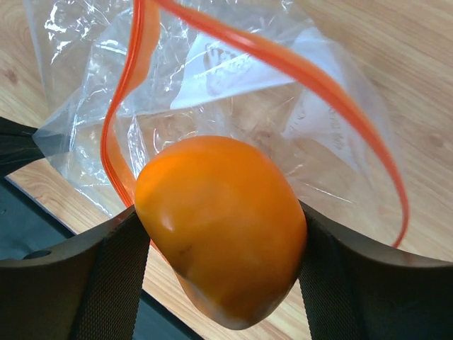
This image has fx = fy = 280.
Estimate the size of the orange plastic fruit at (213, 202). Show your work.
Physical size ~ 7.2 cm
Opposite edges: (176, 143), (278, 303)
Apparent size = sqrt((278 - 176)**2 + (303 - 143)**2) = 190 px
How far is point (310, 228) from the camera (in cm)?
11.0
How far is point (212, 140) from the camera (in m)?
0.110
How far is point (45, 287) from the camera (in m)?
0.058
